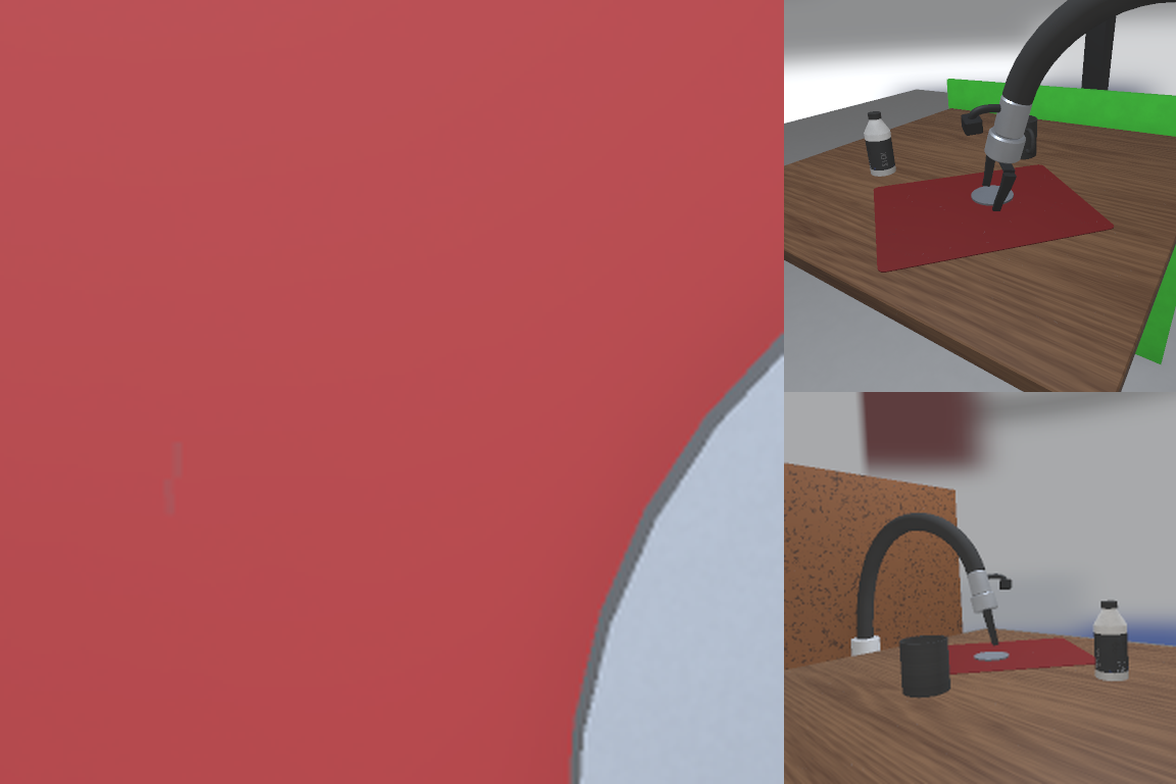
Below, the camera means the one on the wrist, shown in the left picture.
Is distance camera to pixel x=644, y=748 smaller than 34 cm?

Yes.

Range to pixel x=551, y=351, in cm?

16.6 cm.

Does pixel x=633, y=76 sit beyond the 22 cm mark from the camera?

No.

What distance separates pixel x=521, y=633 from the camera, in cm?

16.8 cm.

